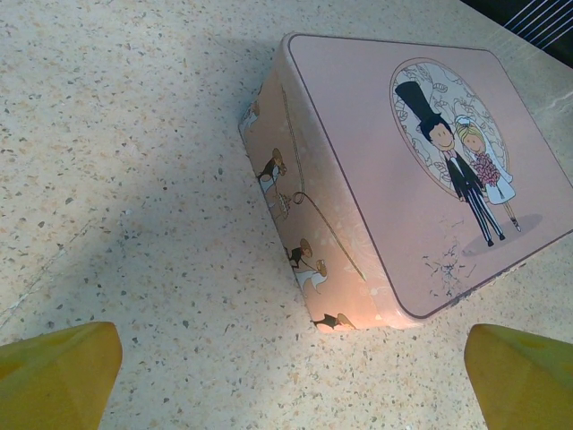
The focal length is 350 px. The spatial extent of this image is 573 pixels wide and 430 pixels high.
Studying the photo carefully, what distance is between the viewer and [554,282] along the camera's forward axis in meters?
0.387

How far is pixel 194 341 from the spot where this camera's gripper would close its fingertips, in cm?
12.7

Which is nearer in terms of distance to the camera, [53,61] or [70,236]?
[70,236]

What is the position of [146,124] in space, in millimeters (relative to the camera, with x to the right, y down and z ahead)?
(-95, -61, 235)

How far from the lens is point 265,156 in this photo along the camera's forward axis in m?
0.242

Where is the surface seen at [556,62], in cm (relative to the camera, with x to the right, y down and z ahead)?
(51.0, -28.7, 65.2)

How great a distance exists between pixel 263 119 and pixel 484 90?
19.2cm

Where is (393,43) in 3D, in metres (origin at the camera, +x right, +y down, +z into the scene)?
(0.077, -0.123, 0.249)

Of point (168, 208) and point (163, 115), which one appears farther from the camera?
point (163, 115)

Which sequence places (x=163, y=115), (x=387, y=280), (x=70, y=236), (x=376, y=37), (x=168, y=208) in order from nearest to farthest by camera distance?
(x=387, y=280) < (x=70, y=236) < (x=168, y=208) < (x=163, y=115) < (x=376, y=37)

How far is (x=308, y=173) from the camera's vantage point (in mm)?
205

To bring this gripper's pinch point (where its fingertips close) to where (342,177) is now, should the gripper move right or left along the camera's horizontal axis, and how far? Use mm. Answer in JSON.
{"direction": "right", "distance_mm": 28}

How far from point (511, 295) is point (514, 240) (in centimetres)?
15.1

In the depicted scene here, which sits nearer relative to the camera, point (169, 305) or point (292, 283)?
point (169, 305)

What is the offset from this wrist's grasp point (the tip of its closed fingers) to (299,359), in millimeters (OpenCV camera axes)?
(7, 60, 132)

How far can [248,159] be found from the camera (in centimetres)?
26.2

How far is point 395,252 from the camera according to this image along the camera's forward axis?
179 millimetres

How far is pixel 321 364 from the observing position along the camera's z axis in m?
0.230

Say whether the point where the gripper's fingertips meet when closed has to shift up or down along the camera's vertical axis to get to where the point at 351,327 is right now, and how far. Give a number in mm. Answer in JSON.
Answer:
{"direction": "down", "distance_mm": 34}

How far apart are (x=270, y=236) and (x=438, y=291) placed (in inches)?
4.50

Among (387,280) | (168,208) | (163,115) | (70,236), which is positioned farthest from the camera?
(163,115)

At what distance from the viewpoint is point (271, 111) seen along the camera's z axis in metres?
0.223

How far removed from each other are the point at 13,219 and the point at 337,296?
182 mm

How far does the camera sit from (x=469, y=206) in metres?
0.222

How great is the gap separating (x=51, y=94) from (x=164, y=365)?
0.583ft

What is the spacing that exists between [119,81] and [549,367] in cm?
26.8

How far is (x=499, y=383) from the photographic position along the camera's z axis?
0.079 m
